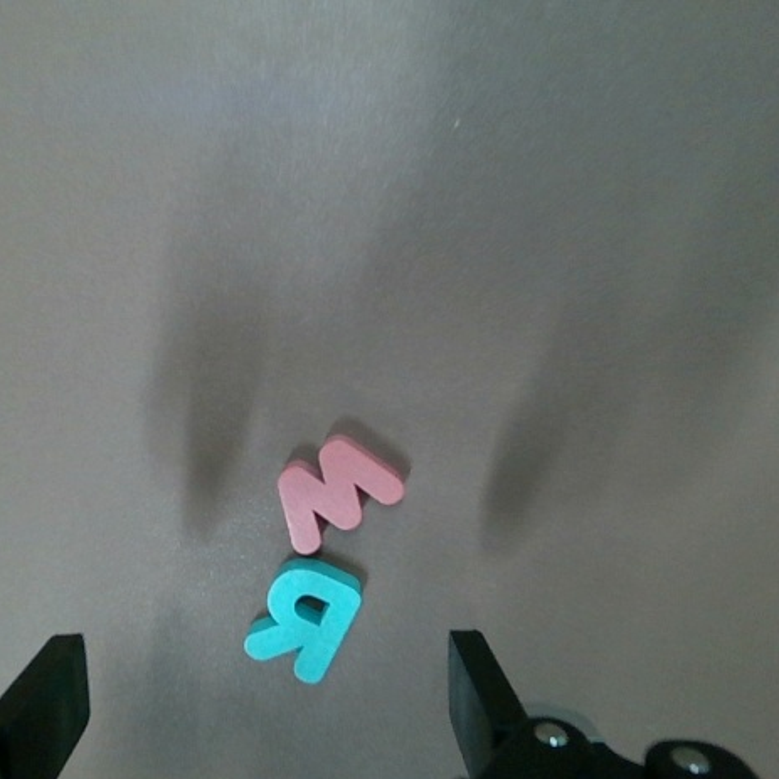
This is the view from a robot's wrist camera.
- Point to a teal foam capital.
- 307,620
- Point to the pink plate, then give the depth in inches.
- This photo doesn't show any pink plate.
